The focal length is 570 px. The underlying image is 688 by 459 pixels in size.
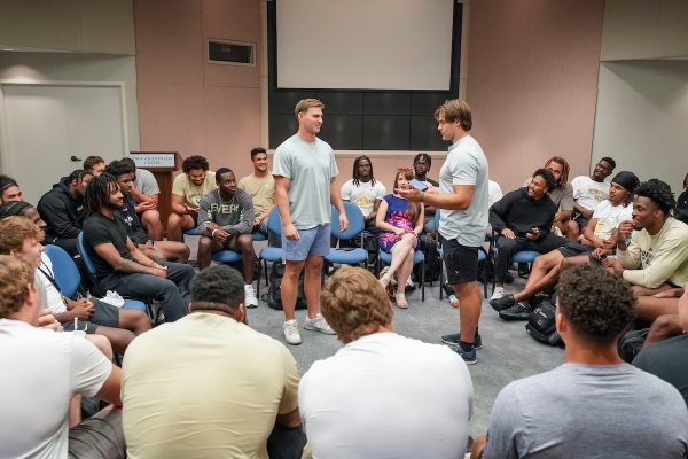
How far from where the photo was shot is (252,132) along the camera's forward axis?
8.28 metres

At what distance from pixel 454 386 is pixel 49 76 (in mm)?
7931

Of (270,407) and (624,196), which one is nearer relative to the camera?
(270,407)

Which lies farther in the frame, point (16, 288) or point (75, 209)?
point (75, 209)

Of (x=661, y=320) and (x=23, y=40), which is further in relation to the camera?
(x=23, y=40)

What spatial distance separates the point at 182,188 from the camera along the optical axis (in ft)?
18.6

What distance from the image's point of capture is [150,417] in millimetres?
1540

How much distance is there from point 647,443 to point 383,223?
12.7ft

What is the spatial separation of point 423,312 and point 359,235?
1.13m

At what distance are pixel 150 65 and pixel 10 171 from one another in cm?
243

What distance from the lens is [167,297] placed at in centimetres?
369

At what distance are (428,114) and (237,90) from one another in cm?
275

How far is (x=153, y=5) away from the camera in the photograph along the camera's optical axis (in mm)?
7570

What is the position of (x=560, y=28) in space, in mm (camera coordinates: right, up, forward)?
(2726, 2538, 7195)

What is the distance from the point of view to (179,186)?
18.5 ft

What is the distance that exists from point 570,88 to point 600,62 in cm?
44

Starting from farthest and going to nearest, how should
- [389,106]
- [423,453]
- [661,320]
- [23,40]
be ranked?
[389,106], [23,40], [661,320], [423,453]

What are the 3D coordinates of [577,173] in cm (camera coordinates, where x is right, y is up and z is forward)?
(294, 70, 718)

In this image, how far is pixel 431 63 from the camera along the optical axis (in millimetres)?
8125

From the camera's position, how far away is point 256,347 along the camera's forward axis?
1662mm

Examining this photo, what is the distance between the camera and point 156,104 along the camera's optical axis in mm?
7781

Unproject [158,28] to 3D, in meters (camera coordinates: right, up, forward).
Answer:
(-2.48, 2.70, 7.64)

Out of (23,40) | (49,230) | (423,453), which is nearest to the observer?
(423,453)
